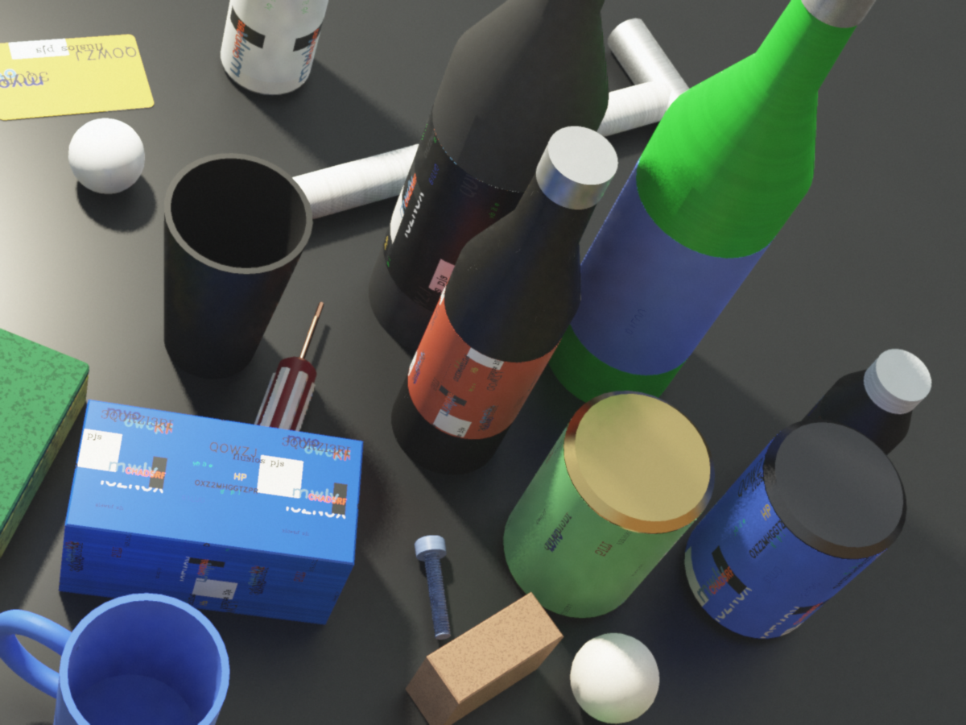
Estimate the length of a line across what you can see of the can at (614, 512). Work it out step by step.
Real size ≈ 7.2 cm
Edge pixels: (548, 455), (664, 555)
Size in the image = √((664 − 548)² + (555 − 455)²) = 153 px
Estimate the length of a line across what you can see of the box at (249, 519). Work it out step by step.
Real size ≈ 12.5 cm
Edge pixels: (71, 494), (355, 535)
Size in the image = √((355 − 71)² + (535 − 494)²) = 287 px
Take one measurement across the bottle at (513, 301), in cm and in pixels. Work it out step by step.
Real size ≈ 5.8 cm
Edge pixels: (452, 271), (566, 328)
Size in the image = √((566 − 452)² + (328 − 271)²) = 127 px
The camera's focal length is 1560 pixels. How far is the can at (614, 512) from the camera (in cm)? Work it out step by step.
Depth = focal length × real size ÷ size in the image = 1560 × 7.2 ÷ 153 = 73.4 cm
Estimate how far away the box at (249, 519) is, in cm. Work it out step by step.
Depth = focal length × real size ÷ size in the image = 1560 × 12.5 ÷ 287 = 67.9 cm
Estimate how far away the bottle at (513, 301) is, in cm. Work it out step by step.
Depth = focal length × real size ÷ size in the image = 1560 × 5.8 ÷ 127 = 71.2 cm
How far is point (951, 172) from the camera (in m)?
1.033
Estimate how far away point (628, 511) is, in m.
0.700
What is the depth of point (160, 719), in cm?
70.3
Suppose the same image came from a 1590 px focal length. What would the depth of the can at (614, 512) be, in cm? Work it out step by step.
Depth = focal length × real size ÷ size in the image = 1590 × 7.2 ÷ 153 = 74.8 cm
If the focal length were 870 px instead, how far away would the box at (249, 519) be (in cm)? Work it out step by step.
Depth = focal length × real size ÷ size in the image = 870 × 12.5 ÷ 287 = 37.9 cm
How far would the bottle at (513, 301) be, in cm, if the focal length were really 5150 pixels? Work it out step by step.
Depth = focal length × real size ÷ size in the image = 5150 × 5.8 ÷ 127 = 235.2 cm
